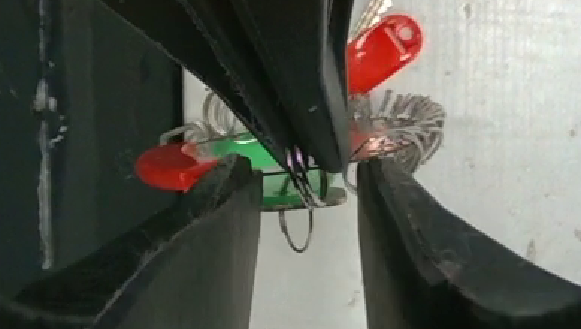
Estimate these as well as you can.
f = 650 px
> Is the point at (297, 32) nearer to the point the photo was taken from than the point at (550, 165)?
yep
> Is the point at (127, 307) nearer to the point the photo was taken from than the point at (142, 27)?
yep
> Is the point at (348, 311) nearer to the point the photo was taken from than the point at (384, 183)?
nope
